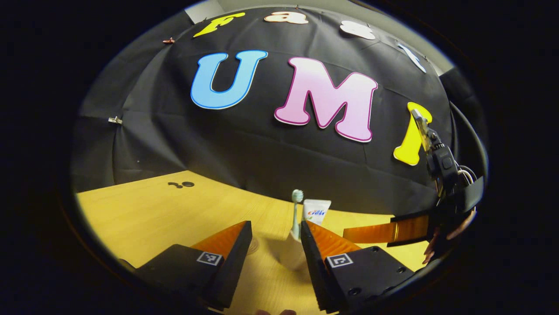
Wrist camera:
Q1. I want to know how far the spot at pixel x=269, y=171 is from the camera. A rough figure will do. Spell it out.
A1. fifty-four centimetres

Q2. Give the depth of the spot at pixel x=329, y=210 relative to the camera. A rough figure will do. Spell it out.
A2. fifty-five centimetres

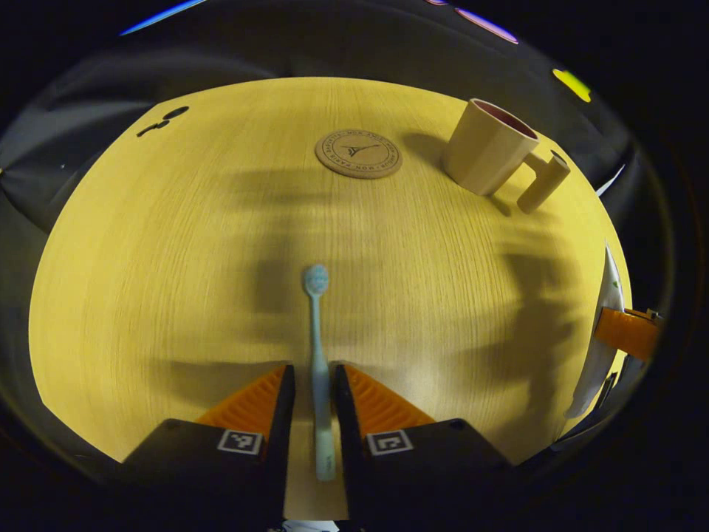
Q3. I want to know how far the spot at pixel x=232, y=423 is from the camera. A rough figure will do. Spell it out.
A3. seven centimetres

Q4. Give the depth of the spot at pixel x=400, y=108 relative to the camera. A rough figure will do. Spell it out.
A4. thirty-one centimetres

